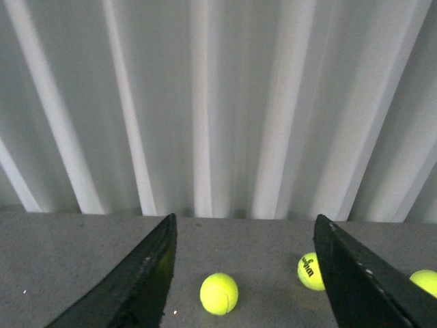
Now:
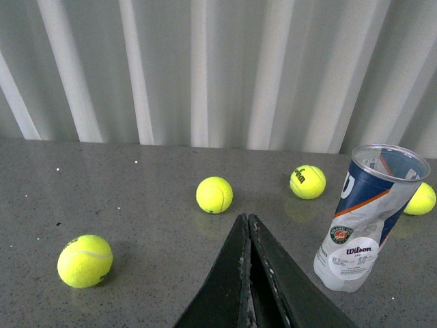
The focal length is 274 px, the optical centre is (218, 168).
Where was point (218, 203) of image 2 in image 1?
[223, 308]
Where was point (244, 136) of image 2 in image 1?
[248, 206]
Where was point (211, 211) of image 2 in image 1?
[216, 314]
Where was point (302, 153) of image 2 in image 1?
[310, 222]
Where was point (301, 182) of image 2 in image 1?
[309, 275]
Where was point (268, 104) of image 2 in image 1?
[273, 180]
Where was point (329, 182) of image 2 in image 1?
hidden
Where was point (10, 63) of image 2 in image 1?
[11, 147]
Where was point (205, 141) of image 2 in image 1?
[209, 212]
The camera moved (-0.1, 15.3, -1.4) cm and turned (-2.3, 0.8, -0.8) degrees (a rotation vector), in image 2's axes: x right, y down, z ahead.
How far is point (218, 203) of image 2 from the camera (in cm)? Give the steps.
In image 1: (223, 308)
Lens distortion: small
Without the rotation = (223, 308) rotated by (2.3, -0.8, 0.8) degrees = (217, 294)
Shift in y = 294 - 203 = 91 px
Pixels from centre = 294 - 168 = 126 px
Depth = (focal length * move down - pixels from centre * move ahead) / shift = (274 * 15.3 - 126 * (-1.4)) / 91 = (4192.2 - (-176.4)) / 91 = 4368.6 / 91 = 48.0 cm
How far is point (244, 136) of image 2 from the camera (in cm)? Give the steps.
In image 1: (248, 206)
Lens distortion: small
Without the rotation = (248, 206) rotated by (2.3, -0.8, 0.8) degrees = (244, 195)
Shift in y = 195 - 136 = 59 px
Pixels from centre = 195 - 168 = 27 px
Depth = (focal length * move down - pixels from centre * move ahead) / shift = (274 * 15.3 - 27 * (-1.4)) / 59 = (4192.2 - (-37.8)) / 59 = 4230 / 59 = 71.7 cm
